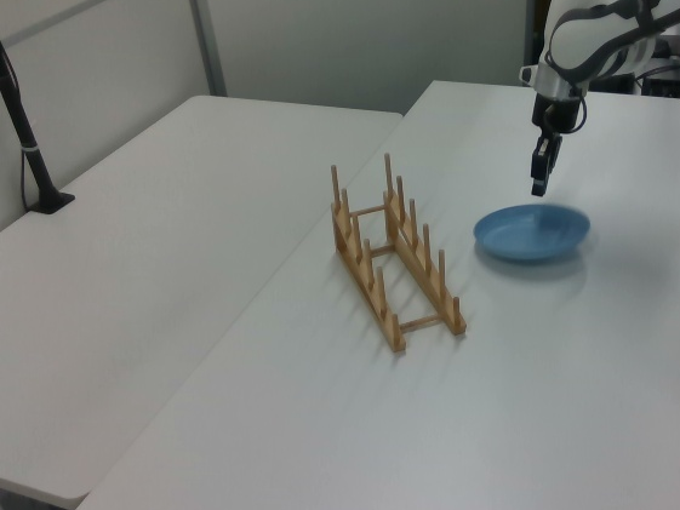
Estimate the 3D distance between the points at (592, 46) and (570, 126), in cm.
21.5
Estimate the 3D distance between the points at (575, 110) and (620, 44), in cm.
21.8
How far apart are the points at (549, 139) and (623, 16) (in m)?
0.275
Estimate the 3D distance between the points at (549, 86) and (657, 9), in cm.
25.3
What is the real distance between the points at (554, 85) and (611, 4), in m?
0.147
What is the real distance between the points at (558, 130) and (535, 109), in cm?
5.4
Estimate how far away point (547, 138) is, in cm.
125.4
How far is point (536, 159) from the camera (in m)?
1.252
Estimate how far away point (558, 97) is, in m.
1.213
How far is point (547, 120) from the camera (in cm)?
124.1
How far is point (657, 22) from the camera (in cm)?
98.5
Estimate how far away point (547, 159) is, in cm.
124.2
